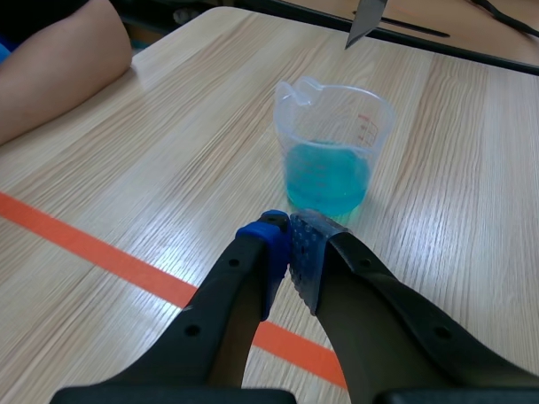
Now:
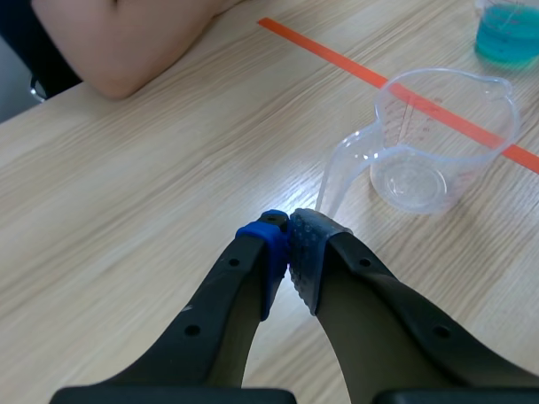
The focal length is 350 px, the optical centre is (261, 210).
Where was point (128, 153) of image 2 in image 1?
out of view
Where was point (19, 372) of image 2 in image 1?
out of view
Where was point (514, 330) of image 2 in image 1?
out of view
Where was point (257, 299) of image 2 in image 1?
on the gripper
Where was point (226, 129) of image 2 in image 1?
out of view
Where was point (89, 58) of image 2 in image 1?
out of view
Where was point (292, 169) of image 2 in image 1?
out of view
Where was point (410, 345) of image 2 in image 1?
on the gripper
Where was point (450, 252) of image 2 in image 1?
out of view
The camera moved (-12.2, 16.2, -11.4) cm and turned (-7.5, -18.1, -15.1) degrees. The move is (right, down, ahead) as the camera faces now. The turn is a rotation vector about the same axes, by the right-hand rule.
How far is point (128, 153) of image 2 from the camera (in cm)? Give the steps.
Match in image 1: out of view, so can't triangulate
Depth ≈ 36.3 cm
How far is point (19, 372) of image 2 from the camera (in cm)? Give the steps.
Match in image 1: out of view, so can't triangulate
Depth ≈ 24.7 cm
